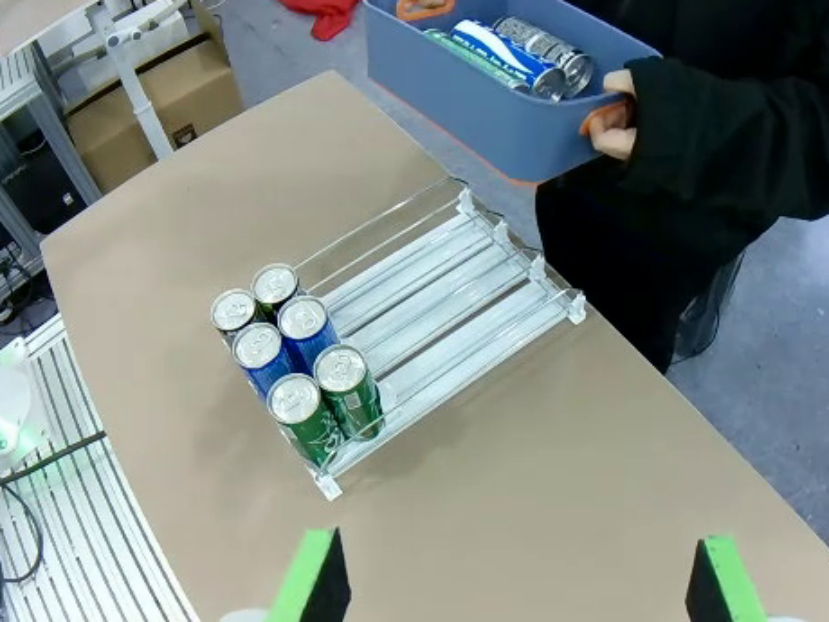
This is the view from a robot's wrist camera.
The breadth of the green can at (350,388) is about 4.8 cm.
Between the blue bin and the rack at (433,289), the one closer to the camera is the blue bin.
